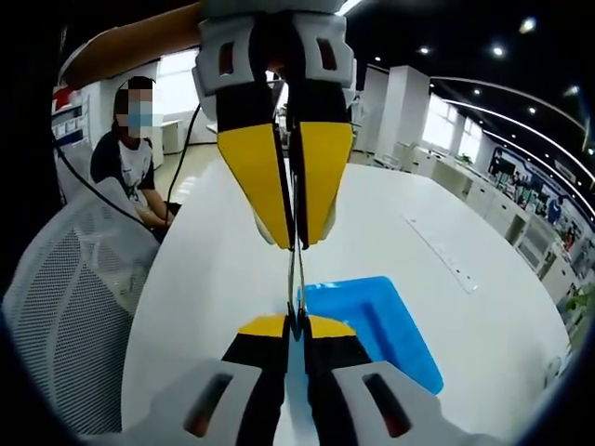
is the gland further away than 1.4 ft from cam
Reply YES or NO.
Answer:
I can't find the gland in this picture.
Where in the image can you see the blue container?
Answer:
(390, 321)
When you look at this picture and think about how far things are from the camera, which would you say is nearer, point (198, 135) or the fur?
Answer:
The camera can't see the fur from here.
